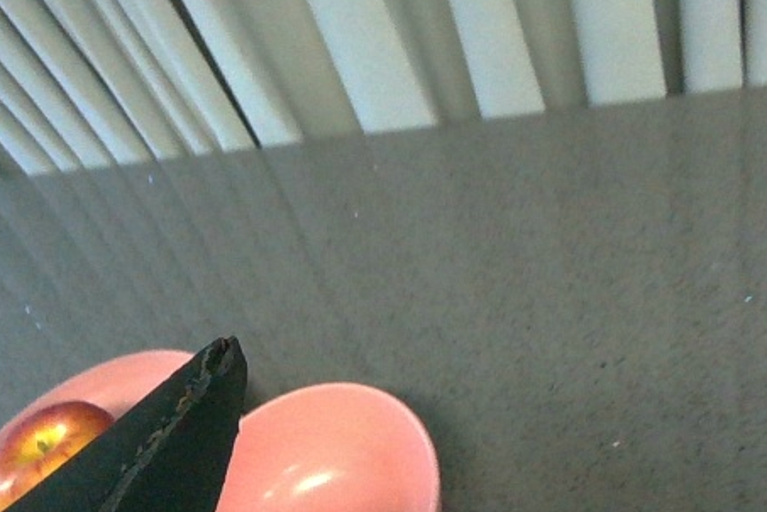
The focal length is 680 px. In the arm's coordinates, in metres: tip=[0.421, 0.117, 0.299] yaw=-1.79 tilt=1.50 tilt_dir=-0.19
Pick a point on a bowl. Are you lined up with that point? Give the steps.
Bowl: pixel (332, 497)
Going straight down, the gripper lands: below the image
Gap right in the image ≈ -0.137 m
Gap up in the image ≈ 0.135 m
Image right, in the arm's axes = (cos(yaw), sin(yaw)) = (cos(-1.79), sin(-1.79)) = (-0.217, -0.976)
Image up, in the arm's axes = (-sin(yaw), cos(yaw)) = (0.976, -0.217)
Move = gap right × image right + gap up × image up = -0.137 × (-0.217, -0.976) + 0.135 × (0.976, -0.217) = (0.161, 0.104) m
Goal = tip + move = (0.421, 0.117) + (0.161, 0.104) = (0.582, 0.221) m
Distance to move = √(0.161² + 0.104²) = 0.192 m
Lined up (within 0.02 m)? 0.192 ≥ 0.02, so no
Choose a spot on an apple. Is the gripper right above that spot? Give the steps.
Apple: pixel (44, 446)
Going straight down, the gripper lands: below the image
Gap right in the image ≈ -0.286 m
Gap up in the image ≈ 0.153 m
Image right, in the arm's axes = (cos(yaw), sin(yaw)) = (cos(-1.79), sin(-1.79)) = (-0.217, -0.976)
Image up, in the arm's axes = (-sin(yaw), cos(yaw)) = (0.976, -0.217)
Move = gap right × image right + gap up × image up = -0.286 × (-0.217, -0.976) + 0.153 × (0.976, -0.217) = (0.211, 0.246) m
Goal = tip + move = (0.421, 0.117) + (0.211, 0.246) = (0.632, 0.363) m
Distance to move = √(0.211² + 0.246²) = 0.324 m
Lined up (within 0.02 m)? 0.324 ≥ 0.02, so no
